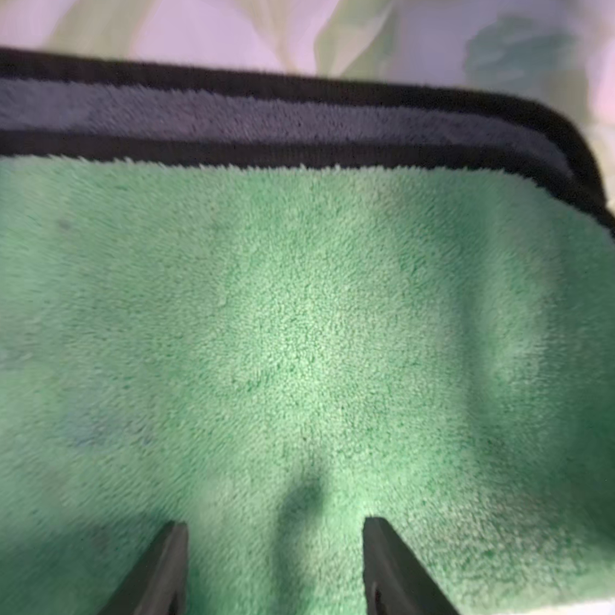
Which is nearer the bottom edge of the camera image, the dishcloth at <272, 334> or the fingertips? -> the fingertips
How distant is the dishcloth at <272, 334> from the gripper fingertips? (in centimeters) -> 4
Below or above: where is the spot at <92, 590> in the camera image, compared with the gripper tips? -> below
